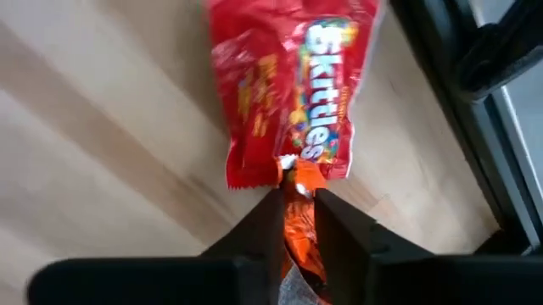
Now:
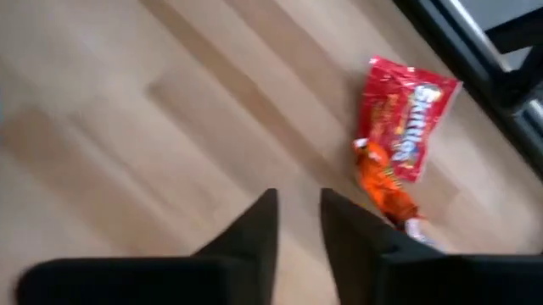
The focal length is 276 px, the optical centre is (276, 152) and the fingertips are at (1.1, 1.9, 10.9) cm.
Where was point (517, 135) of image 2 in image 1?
[467, 127]
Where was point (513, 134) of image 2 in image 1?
[462, 124]
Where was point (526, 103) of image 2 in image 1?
[496, 85]
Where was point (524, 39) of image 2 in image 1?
out of view
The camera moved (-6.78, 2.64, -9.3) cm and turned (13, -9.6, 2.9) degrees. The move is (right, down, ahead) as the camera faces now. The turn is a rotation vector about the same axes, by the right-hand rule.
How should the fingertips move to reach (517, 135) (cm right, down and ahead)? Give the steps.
In image 1: (467, 127)
Lens distortion: small
With the camera's turn undone = (467, 127) rotated by (-13, 9.6, -2.9) degrees = (545, 179)
Disparity in y = 179 − 135 = 44 px
Pixels from centre = 179 − 152 = 27 px
Depth = (focal length × move down − pixels from centre × move ahead) ÷ disparity = (276 × 2.64 − 27 × (-9.3)) ÷ 44 = (728.64 − (-251.1)) ÷ 44 = 979.74 ÷ 44 = 22.3 cm
Right of the camera ≈ 19.7 cm
Down from the camera ≈ -1.4 cm
Offset = (right, down, depth) − fingertips = (19.7, -1.4, 22.3) − (1.1, 1.9, 10.9) = (18.6, -3.3, 11.4) cm
If I closed now, would that point be between the fingertips? no
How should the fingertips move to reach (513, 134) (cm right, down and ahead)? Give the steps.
In image 1: (462, 124)
Lens distortion: small
With the camera's turn undone = (462, 124) rotated by (-13, 9.6, -2.9) degrees = (538, 175)
Disparity in y = 175 − 134 = 41 px
Pixels from centre = 175 − 152 = 23 px
Depth = (focal length × move down − pixels from centre × move ahead) ÷ disparity = (276 × 2.64 − 23 × (-9.3)) ÷ 41 = (728.64 − (-213.9)) ÷ 41 = 942.54 ÷ 41 = 23.0 cm
Right of the camera ≈ 20.0 cm
Down from the camera ≈ -1.5 cm
Offset = (right, down, depth) − fingertips = (20.0, -1.5, 23.0) − (1.1, 1.9, 10.9) = (18.9, -3.4, 12.1) cm
If I closed now, would that point be between the fingertips? no
